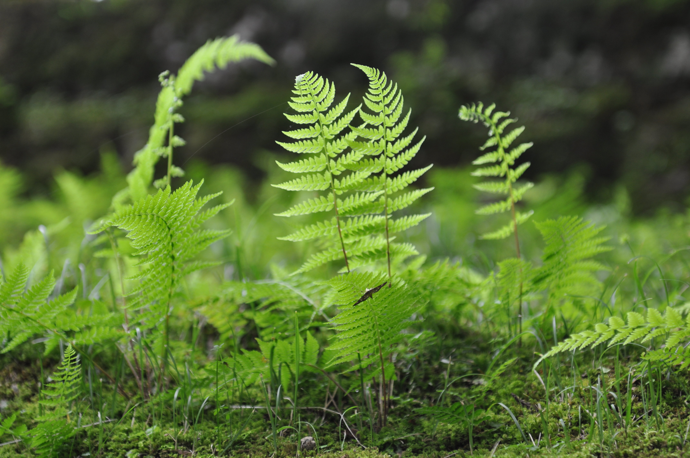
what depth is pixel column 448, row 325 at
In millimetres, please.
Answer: I'd estimate 565 millimetres.
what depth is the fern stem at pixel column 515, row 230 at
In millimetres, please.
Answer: I'd estimate 498 millimetres.
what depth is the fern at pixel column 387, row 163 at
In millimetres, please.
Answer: I'd estimate 414 millimetres.
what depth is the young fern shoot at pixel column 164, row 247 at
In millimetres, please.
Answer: I'd estimate 419 millimetres.
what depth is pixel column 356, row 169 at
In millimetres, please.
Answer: I'd estimate 415 millimetres.
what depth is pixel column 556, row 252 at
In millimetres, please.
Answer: I'd estimate 471 millimetres.
